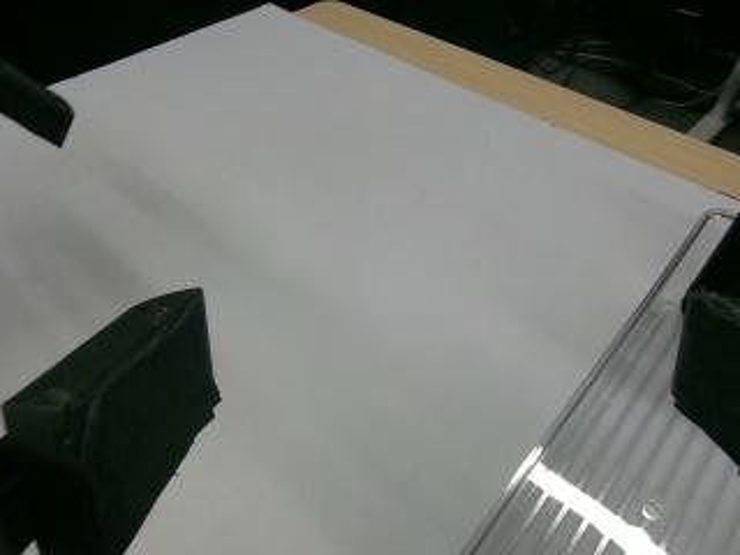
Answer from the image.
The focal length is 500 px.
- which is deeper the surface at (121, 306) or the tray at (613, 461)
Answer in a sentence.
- In this photo, of the surface at (121, 306) and the tray at (613, 461), the more distant one is the surface at (121, 306).
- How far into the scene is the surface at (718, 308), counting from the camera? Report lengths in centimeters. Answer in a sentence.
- The surface at (718, 308) appears at a camera distance of 7.8 centimeters.
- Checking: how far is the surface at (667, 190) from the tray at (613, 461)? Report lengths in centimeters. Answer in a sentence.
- From the surface at (667, 190) to the tray at (613, 461) it is 22.7 centimeters.
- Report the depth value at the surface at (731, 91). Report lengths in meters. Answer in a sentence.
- The camera is separated from the surface at (731, 91) by 1.401 meters.
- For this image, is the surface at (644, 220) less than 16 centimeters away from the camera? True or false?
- false
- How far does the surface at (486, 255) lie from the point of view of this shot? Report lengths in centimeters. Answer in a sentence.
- Measured from the camera, the surface at (486, 255) is 33.3 centimeters away.
